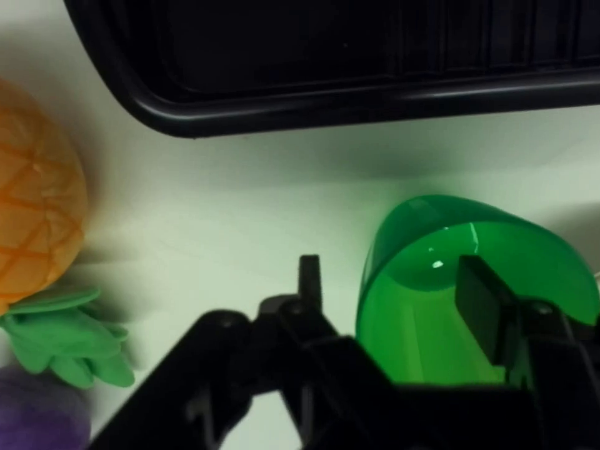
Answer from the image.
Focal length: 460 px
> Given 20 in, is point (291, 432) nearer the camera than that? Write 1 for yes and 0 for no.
1
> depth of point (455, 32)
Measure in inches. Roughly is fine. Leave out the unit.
8
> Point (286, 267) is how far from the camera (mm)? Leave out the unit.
231
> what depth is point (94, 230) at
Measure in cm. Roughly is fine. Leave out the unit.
23
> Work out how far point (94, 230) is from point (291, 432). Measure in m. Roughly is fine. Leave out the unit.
0.16
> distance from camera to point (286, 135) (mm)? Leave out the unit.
209
